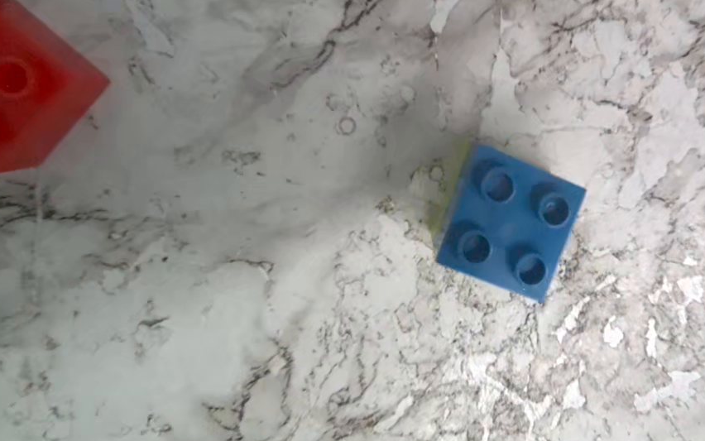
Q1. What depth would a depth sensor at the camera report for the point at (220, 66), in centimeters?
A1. Close to 17.3 cm.

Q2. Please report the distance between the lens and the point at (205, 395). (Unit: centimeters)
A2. Somewhere near 19.2 cm.

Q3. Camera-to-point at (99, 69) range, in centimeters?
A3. It's about 17.6 cm away.

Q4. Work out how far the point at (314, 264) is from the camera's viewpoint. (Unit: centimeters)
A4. About 18.1 cm.

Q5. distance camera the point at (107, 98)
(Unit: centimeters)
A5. Its depth is about 17.7 cm.

